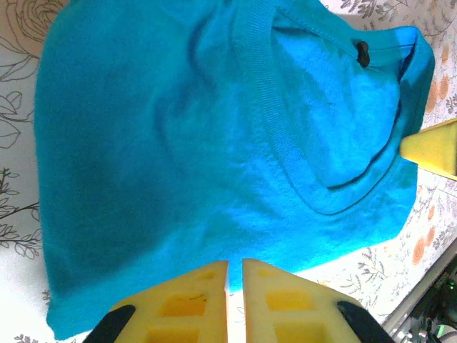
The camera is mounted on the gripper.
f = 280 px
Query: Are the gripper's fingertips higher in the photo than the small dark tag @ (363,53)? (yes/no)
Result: No.
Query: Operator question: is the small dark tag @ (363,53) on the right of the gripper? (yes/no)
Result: yes
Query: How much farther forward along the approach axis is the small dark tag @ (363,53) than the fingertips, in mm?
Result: That'd be 112 mm.
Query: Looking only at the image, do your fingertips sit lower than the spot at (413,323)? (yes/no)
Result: No.
